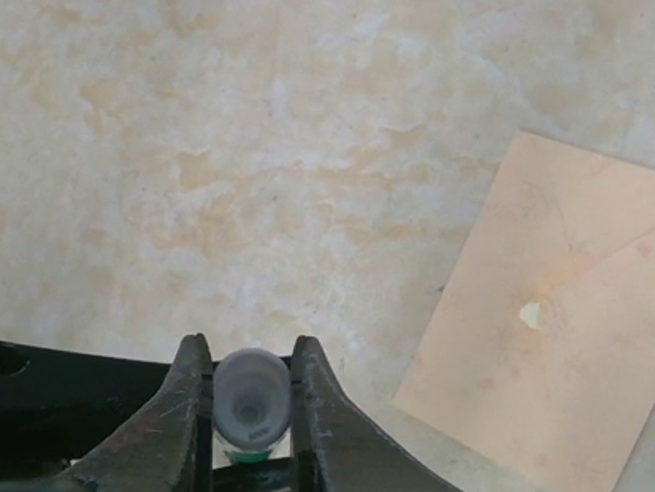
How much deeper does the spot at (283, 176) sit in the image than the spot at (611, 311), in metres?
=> My estimate is 0.098 m.
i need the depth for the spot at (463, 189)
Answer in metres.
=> 0.381 m.
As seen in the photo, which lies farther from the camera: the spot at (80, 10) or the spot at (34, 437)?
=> The spot at (80, 10) is farther.
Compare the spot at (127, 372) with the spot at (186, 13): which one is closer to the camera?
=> The spot at (127, 372) is in front.
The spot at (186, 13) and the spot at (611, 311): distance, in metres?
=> Around 0.351 m, point to point.
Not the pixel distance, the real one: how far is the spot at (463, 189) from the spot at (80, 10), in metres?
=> Roughly 0.363 m in a straight line.
